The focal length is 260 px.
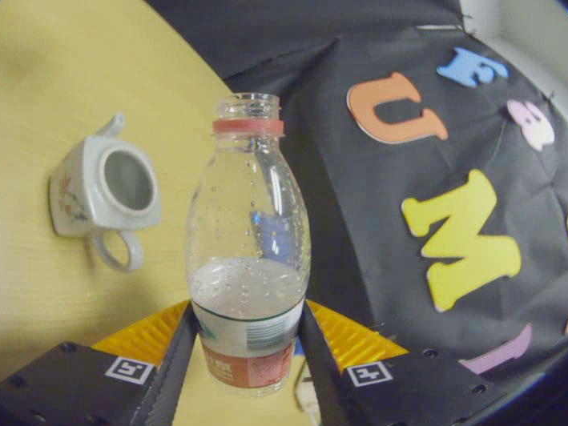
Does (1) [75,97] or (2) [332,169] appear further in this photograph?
(2) [332,169]

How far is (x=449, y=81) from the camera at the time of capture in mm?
780

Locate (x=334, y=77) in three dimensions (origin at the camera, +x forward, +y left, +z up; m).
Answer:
(0.878, -0.219, 0.603)

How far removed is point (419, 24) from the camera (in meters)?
0.888

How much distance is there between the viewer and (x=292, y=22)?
801mm

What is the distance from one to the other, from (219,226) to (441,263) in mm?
672

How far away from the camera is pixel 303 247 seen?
0.112 meters

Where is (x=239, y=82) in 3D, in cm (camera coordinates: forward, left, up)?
(99.3, 18.3, 65.4)

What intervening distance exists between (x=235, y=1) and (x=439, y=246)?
46.90 inches

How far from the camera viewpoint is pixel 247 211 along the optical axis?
98 millimetres

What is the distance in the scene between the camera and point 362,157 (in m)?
0.741

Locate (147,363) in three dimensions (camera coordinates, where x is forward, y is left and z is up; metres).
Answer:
(0.066, 0.045, -0.063)

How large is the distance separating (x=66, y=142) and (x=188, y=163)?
215 mm

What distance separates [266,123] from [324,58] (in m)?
1.125

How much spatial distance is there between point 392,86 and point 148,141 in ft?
3.007

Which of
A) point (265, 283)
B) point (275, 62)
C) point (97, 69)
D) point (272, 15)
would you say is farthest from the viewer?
point (275, 62)

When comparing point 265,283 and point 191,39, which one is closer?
point 265,283

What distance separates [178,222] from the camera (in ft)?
0.976

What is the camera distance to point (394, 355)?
8.3cm

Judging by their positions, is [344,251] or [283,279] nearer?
[283,279]

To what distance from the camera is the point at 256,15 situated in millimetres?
738

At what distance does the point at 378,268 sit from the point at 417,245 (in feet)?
0.418

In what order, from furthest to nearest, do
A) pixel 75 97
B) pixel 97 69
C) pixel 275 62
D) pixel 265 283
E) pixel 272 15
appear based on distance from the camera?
pixel 275 62 → pixel 272 15 → pixel 97 69 → pixel 75 97 → pixel 265 283
